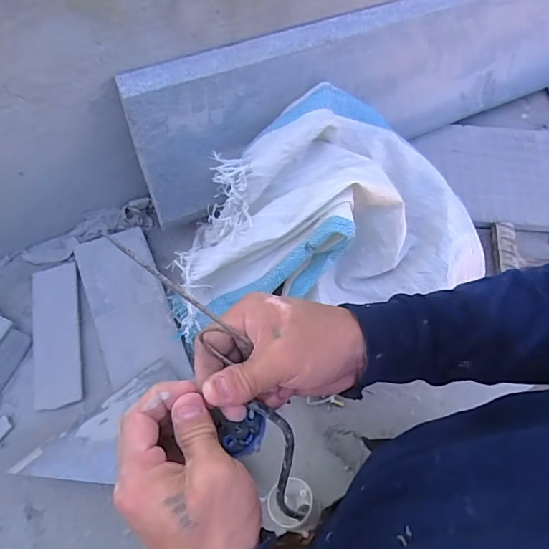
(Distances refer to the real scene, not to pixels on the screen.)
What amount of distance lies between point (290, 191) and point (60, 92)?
255 mm

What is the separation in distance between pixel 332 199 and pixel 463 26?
320 mm

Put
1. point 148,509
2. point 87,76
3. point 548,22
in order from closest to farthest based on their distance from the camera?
point 148,509 < point 87,76 < point 548,22

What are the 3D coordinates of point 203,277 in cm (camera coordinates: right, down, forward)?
(-7.7, 0.3, 50.4)

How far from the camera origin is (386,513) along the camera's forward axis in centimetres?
33.2

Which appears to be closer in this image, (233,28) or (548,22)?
(233,28)

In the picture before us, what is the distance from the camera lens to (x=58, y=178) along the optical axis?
556mm

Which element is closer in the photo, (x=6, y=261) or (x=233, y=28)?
(x=233, y=28)

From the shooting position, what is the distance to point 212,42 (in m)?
0.49

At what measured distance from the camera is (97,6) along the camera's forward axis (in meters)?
0.41

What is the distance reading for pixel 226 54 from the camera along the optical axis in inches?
19.77

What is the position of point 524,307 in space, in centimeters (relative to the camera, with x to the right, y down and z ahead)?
(17.4, 2.3, 32.3)

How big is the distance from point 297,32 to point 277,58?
0.124 feet

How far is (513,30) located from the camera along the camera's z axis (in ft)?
2.14

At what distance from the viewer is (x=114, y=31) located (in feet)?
1.41

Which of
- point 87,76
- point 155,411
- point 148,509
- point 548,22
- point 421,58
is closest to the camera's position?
point 148,509

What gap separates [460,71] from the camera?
0.65m

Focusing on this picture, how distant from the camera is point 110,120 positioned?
1.710 ft

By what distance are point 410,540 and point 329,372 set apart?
11.8 centimetres

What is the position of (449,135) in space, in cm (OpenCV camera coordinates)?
(27.5, -21.8, 72.8)

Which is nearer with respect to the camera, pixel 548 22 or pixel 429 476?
pixel 429 476

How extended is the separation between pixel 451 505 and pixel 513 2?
639 millimetres

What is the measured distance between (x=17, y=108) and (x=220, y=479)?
0.41 m
